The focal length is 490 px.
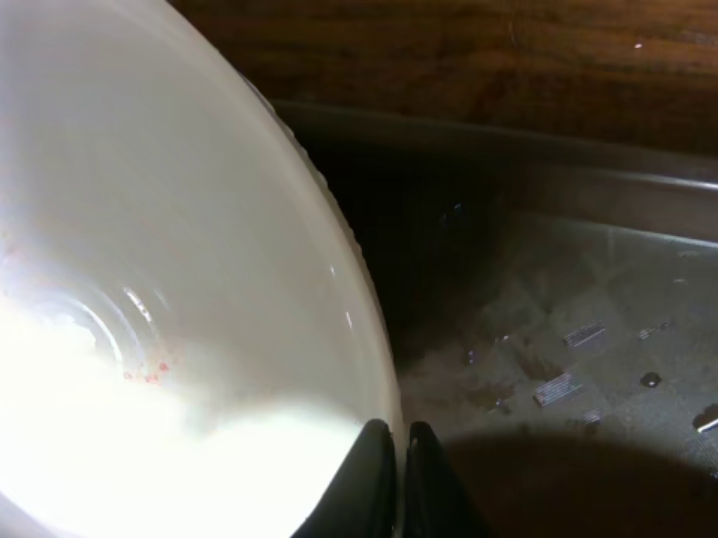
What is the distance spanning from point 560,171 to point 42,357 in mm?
150

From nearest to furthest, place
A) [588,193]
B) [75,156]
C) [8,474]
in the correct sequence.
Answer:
[588,193], [75,156], [8,474]

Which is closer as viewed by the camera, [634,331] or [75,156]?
[634,331]

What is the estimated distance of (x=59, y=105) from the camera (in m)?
0.12

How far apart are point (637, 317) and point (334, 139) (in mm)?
76

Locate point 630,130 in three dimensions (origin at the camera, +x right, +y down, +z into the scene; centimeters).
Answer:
(5.3, -2.7, 9.1)

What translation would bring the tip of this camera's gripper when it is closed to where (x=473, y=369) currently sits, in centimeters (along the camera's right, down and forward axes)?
(1.9, -1.1, 1.6)

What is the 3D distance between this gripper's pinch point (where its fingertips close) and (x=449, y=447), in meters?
0.03

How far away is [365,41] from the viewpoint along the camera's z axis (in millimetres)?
105

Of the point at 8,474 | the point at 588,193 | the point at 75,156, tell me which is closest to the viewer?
the point at 588,193

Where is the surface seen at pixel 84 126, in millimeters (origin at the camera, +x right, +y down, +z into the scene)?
(-67, -35, 123)

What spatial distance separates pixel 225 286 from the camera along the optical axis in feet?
0.40

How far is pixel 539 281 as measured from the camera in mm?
102

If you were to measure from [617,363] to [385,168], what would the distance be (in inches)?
2.61

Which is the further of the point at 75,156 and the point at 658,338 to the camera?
the point at 75,156

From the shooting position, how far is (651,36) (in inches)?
3.43

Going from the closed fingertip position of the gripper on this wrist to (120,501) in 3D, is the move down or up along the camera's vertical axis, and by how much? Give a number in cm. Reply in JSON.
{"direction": "down", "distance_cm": 3.6}

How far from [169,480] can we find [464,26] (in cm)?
14.1

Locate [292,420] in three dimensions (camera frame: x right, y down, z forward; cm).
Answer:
(-1.6, 3.8, 12.2)

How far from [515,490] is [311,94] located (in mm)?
104

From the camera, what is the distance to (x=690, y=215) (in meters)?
0.09

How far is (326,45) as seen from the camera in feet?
0.35

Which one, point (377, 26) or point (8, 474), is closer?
point (377, 26)

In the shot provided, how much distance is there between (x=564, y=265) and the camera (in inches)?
3.94

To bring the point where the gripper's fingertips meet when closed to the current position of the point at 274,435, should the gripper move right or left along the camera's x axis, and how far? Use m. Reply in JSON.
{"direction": "left", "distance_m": 0.028}

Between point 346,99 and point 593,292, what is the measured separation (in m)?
0.07

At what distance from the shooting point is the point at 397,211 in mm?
109
